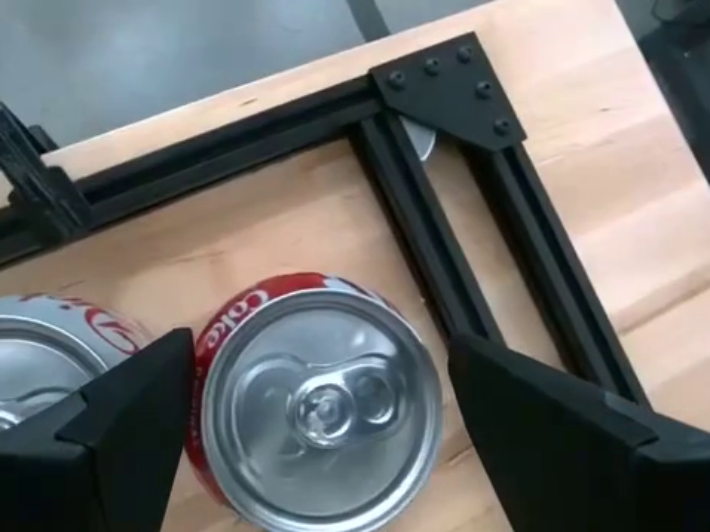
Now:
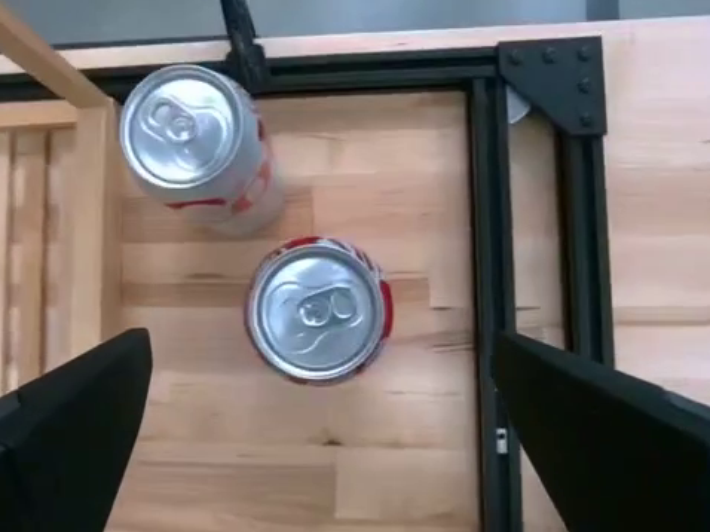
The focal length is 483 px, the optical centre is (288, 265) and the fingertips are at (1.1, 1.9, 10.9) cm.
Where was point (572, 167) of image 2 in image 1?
[505, 183]
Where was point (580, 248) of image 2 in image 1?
[551, 269]
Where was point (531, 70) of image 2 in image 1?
[419, 91]
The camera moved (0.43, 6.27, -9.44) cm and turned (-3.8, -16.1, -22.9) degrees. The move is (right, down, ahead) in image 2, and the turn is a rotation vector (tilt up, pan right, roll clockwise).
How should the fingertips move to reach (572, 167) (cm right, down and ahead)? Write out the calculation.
Same point in image 1: (505, 183)
Lens distortion: small
With the camera's turn undone = (505, 183) rotated by (3.8, 16.1, 22.9) degrees = (724, 272)
Disparity in x = 724 - 572 = 152 px
Pixels from centre = 724 - 288 = 436 px
Depth = (focal length × move right - pixels from centre × move ahead) / disparity = (483 × 0.43 - 436 × (-9.44)) / 152 = (207.69 - (-4115.84)) / 152 = 4323.53 / 152 = 28.4 cm
Right of the camera = (x - centre x) × depth / focal length = (572 - 288) × 28.4 / 483 = 16.7 cm
Down from the camera = (y - centre y) × depth / focal length = (167 - 265) × 28.4 / 483 = -5.8 cm
Offset = (right, down, depth) - fingertips = (16.7, -5.8, 28.4) - (1.1, 1.9, 10.9) = (15.6, -7.7, 17.5) cm
Between the fingers? no
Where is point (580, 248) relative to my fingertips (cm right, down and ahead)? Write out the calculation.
Same point in image 1: (551, 269)
Lens distortion: small
With the camera's turn undone = (551, 269) rotated by (3.8, 16.1, 22.9) degrees = (736, 390)
Disparity in x = 736 - 580 = 156 px
Pixels from centre = 736 - 288 = 448 px
Depth = (focal length × move right - pixels from centre × move ahead) / disparity = (483 × 0.43 - 448 × (-9.44)) / 156 = (207.69 - (-4229.12)) / 156 = 4436.81 / 156 = 28.4 cm
Right of the camera = (x - centre x) × depth / focal length = (580 - 288) × 28.4 / 483 = 17.2 cm
Down from the camera = (y - centre y) × depth / focal length = (248 - 265) × 28.4 / 483 = -1.0 cm
Offset = (right, down, depth) - fingertips = (17.2, -1.0, 28.4) - (1.1, 1.9, 10.9) = (16.1, -2.9, 17.5) cm
Between the fingers? no
